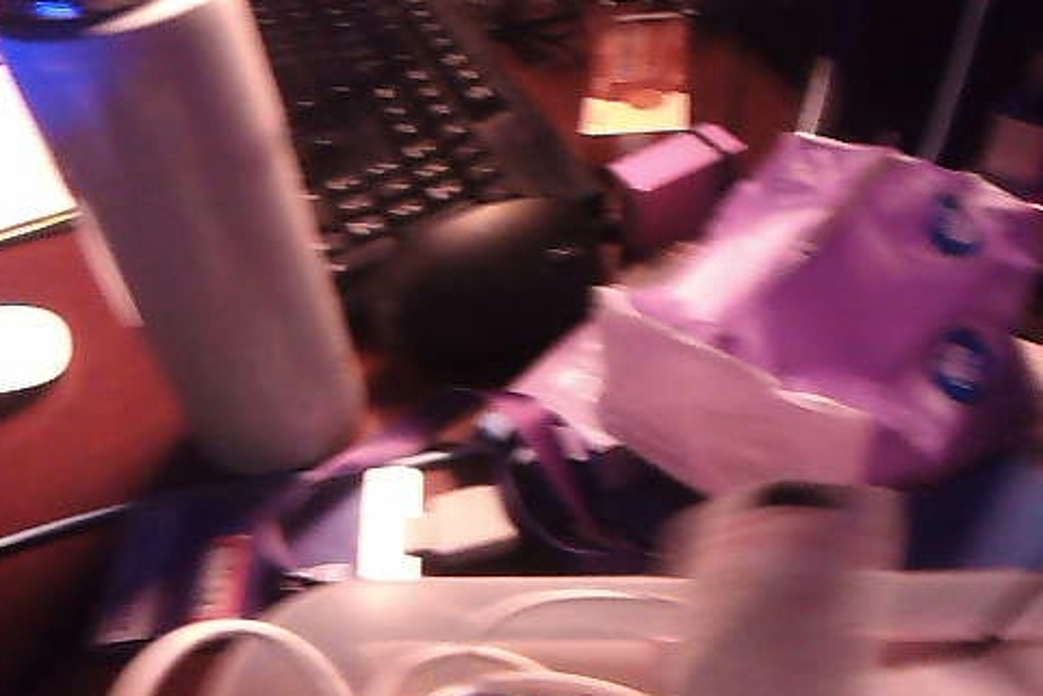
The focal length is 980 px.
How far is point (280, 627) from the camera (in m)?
0.232
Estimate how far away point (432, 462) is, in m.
0.372
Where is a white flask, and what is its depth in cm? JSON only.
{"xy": [124, 27], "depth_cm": 25.3}
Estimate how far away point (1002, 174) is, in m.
0.431
